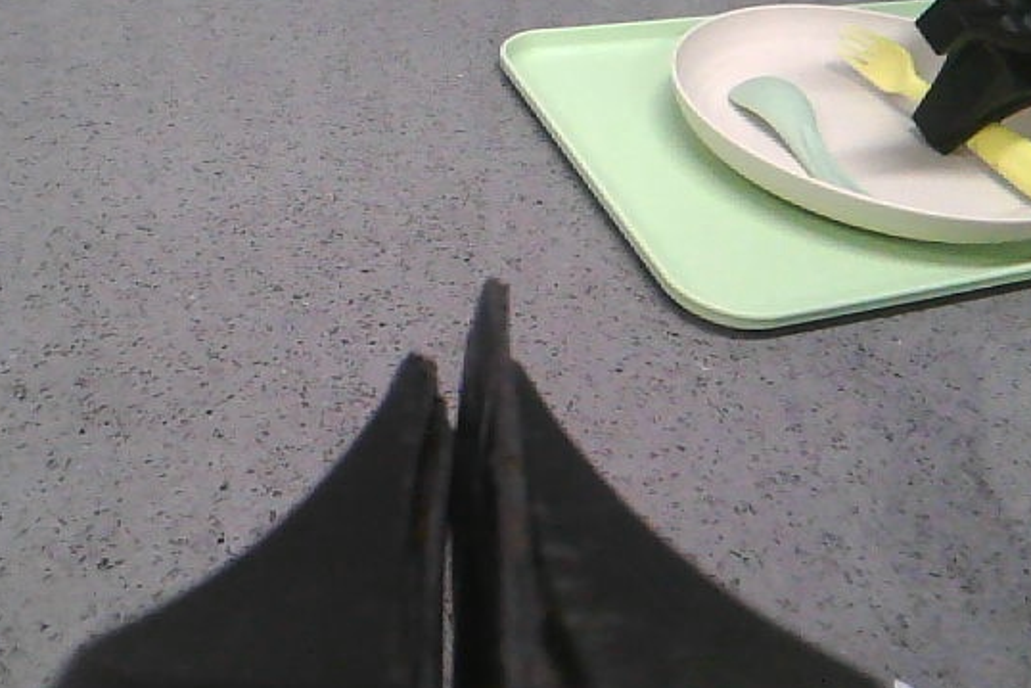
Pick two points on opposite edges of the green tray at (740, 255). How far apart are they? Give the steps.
Real span ~ 25.4 cm
Opposite edges: (501, 59), (933, 296)
Apparent span = sqrt((933 - 501)**2 + (296 - 59)**2) = 493 px
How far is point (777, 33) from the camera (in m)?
0.569
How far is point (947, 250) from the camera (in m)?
0.429
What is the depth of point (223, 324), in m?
0.363
